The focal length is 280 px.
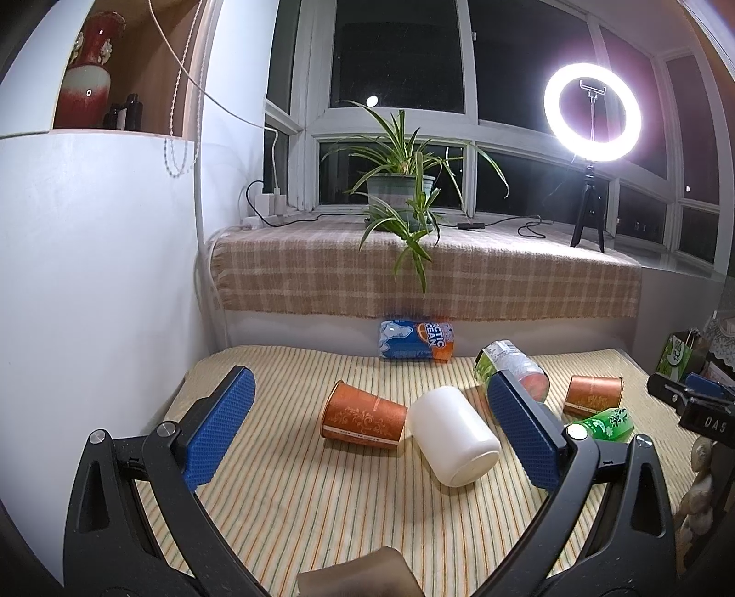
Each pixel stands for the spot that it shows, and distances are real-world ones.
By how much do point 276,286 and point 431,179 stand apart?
373mm

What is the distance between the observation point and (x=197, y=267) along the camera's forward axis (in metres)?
0.463

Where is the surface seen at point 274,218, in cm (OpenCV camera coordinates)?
(-23.1, -17.8, 65.1)

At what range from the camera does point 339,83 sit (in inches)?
38.83

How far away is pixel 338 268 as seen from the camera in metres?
0.465

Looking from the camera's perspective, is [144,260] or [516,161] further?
[516,161]

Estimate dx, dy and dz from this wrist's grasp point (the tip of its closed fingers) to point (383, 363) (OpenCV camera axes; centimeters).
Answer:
(2.4, 8.6, 33.3)

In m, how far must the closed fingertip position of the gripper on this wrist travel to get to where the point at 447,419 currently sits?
0.172

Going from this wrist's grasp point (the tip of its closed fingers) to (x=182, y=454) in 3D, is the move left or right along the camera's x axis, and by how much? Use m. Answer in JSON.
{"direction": "left", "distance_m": 0.053}

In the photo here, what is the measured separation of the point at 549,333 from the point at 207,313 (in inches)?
27.10

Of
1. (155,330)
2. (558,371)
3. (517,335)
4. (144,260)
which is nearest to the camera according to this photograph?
(144,260)

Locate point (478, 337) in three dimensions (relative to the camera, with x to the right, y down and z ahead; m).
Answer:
(0.203, 0.086, 0.495)

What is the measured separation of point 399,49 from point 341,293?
46.49 inches

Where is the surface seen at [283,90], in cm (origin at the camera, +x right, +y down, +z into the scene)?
(-34.9, -81.7, 90.7)

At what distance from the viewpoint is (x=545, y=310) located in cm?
47.2

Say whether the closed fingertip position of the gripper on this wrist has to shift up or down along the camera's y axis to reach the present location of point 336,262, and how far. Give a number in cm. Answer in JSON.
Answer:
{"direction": "up", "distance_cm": 8.1}

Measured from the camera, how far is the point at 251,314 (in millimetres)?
503

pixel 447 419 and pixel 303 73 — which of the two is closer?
pixel 447 419

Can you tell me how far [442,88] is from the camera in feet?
3.183

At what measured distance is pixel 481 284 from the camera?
460mm

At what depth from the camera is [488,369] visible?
350 millimetres

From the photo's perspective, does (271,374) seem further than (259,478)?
Yes

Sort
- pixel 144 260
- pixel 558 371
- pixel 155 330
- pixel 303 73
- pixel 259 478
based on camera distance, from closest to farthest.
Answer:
pixel 259 478, pixel 144 260, pixel 155 330, pixel 558 371, pixel 303 73

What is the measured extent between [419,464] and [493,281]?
1.062 ft

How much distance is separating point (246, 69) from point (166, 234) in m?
0.466

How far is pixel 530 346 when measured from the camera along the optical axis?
1.624 feet

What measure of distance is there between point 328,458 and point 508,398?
0.256 metres
